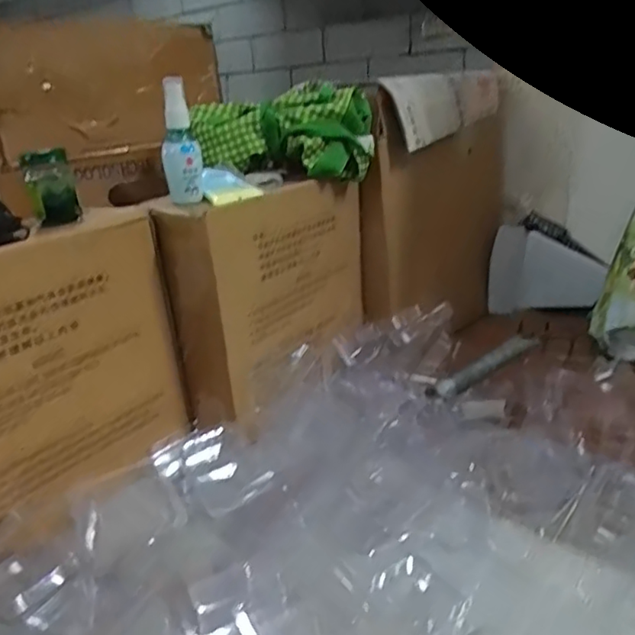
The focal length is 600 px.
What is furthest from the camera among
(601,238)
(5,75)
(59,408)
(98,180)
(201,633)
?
(601,238)

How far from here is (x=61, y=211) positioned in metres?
0.56

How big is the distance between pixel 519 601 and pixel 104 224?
0.49m

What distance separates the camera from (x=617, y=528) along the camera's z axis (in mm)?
515

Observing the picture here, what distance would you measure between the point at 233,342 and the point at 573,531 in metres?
0.37

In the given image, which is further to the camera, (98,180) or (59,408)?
(98,180)

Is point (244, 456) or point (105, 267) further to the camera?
point (244, 456)

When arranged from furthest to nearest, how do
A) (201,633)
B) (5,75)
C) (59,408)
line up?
(5,75)
(59,408)
(201,633)

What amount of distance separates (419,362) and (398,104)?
31.8 cm

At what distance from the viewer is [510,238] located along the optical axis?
0.98 meters

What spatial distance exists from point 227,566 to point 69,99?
1.827 ft

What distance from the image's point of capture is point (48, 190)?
21.65 inches

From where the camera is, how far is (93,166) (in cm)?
75.9

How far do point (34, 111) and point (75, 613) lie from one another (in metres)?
0.54

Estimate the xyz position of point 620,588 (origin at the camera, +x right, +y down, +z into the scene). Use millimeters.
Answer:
(234, 210, 463)

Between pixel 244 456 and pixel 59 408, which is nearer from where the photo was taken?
pixel 59 408

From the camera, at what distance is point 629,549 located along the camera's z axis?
0.50 m

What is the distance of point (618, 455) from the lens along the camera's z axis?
60.3cm

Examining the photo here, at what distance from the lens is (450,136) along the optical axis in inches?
33.81

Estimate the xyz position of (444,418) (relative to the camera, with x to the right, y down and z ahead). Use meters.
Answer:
(0.132, 0.105, 0.618)

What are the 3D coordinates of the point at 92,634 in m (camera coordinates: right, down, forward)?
(-0.170, 0.240, 0.452)

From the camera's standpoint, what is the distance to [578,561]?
0.49 meters

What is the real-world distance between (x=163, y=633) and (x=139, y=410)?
0.24 m
